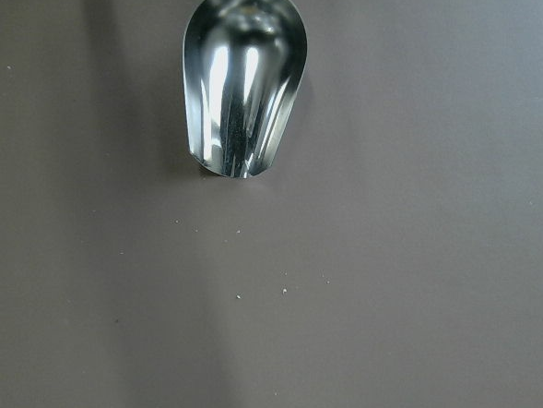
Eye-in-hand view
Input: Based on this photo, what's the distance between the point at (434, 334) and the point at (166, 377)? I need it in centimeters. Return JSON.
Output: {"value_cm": 23.0}
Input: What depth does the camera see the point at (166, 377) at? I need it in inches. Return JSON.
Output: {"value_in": 14.2}
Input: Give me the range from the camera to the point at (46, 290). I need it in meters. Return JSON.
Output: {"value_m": 0.364}
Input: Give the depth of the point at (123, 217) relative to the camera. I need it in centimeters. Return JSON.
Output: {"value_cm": 36.5}
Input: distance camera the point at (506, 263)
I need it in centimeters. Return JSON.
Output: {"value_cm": 36.2}
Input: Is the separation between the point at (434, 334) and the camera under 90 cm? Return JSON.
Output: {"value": true}
